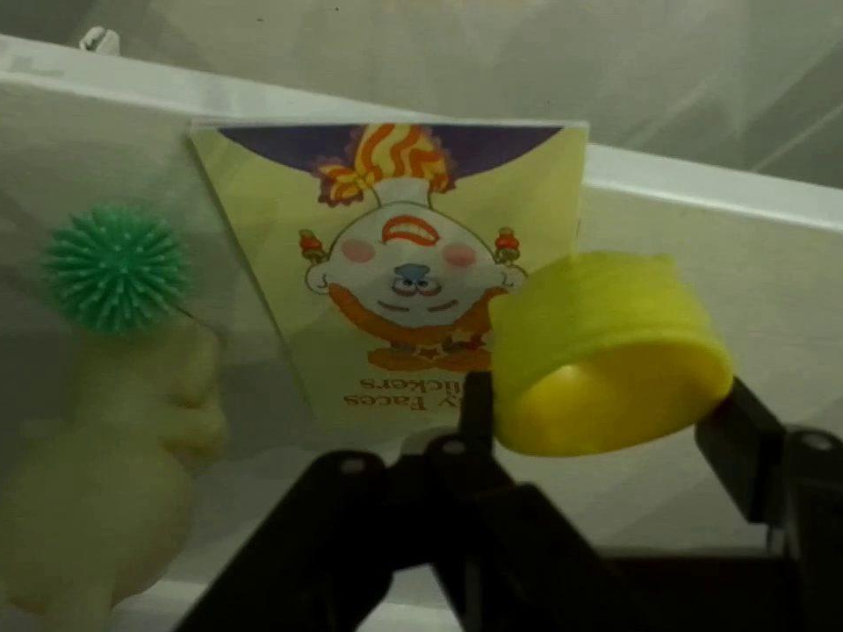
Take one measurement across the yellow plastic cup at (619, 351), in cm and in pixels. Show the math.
Actual span: about 4.9 cm
Edge pixels: (492, 360), (722, 344)
Span in pixels = sqrt((722 - 492)^2 + (360 - 344)^2) = 231 px
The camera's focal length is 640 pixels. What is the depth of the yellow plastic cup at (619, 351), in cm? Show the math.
Distance = focal length * actual span / span in pixels = 640 * 4.9 / 231 = 13.6 cm
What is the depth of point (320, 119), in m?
0.16
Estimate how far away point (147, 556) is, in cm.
18.9
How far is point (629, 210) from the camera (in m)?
0.18
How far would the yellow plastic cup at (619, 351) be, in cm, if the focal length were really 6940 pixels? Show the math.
Distance = focal length * actual span / span in pixels = 6940 * 4.9 / 231 = 147.2 cm
